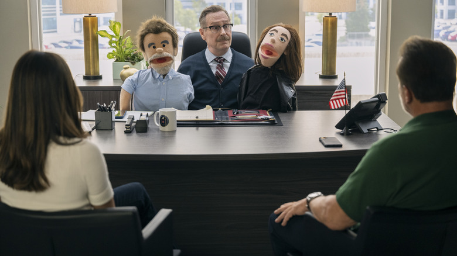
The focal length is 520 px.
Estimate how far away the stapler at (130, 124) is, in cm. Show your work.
Endpoints: (131, 115), (128, 133)
True size: about 8.8 cm
Apparent size = sqrt((131 - 128)^2 + (133 - 115)^2) = 18 px
Distance from the camera = focal length * true size / apparent size = 520 * 8.8 / 18 = 254.2 cm
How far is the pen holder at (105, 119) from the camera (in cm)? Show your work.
Endpoints: (104, 111), (104, 130)
True size: about 9.0 cm
Apparent size = 130 - 111 = 19 px
Distance from the camera = focal length * true size / apparent size = 520 * 9.0 / 19 = 246.3 cm
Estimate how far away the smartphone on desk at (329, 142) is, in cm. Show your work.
Endpoints: (319, 142), (340, 142)
True size: about 8.9 cm
Apparent size = 340 - 319 = 21 px
Distance from the camera = focal length * true size / apparent size = 520 * 8.9 / 21 = 220.4 cm
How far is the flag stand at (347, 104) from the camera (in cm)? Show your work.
Endpoints: (343, 72), (346, 135)
True size: about 29.0 cm
Apparent size = sqrt((346 - 343)^2 + (135 - 72)^2) = 63 px
Distance from the camera = focal length * true size / apparent size = 520 * 29.0 / 63 = 239.4 cm
